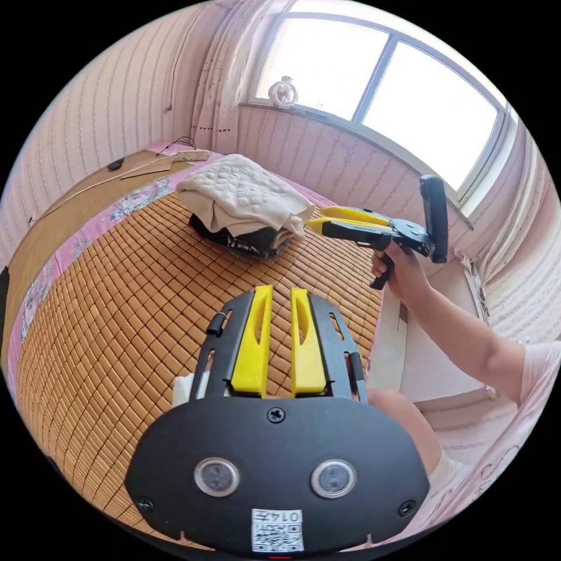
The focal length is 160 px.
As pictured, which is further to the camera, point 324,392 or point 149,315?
point 149,315

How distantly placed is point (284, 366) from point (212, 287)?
0.211 metres

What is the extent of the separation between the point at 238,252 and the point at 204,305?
159 millimetres

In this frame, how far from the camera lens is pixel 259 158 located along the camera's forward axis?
1.192 metres

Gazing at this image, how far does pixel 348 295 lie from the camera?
404 millimetres

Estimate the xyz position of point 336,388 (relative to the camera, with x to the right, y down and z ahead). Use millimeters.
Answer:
(22, 42, 58)

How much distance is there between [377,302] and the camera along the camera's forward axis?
41.9 cm

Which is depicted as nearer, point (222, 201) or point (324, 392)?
point (324, 392)

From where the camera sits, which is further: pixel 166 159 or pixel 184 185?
pixel 166 159

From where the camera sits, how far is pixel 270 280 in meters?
0.372

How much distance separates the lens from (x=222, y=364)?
66mm

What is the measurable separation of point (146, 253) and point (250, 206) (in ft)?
0.957

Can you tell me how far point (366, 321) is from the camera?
0.374 metres

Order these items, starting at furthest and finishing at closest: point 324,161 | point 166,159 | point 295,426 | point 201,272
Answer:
point 324,161, point 166,159, point 201,272, point 295,426

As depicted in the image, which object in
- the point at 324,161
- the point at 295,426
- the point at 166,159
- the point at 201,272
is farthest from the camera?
the point at 324,161

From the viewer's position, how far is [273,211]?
1.017 ft

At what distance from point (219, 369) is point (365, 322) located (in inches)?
15.27

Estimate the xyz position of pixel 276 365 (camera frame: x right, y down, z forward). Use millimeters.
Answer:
(-13, 140, 273)

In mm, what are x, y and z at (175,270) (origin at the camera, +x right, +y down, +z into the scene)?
(-244, -37, 324)

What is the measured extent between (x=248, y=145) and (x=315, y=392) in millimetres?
1726

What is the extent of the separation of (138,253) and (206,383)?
1.456 feet

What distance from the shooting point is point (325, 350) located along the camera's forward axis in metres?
0.075

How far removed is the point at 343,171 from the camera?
3.283ft
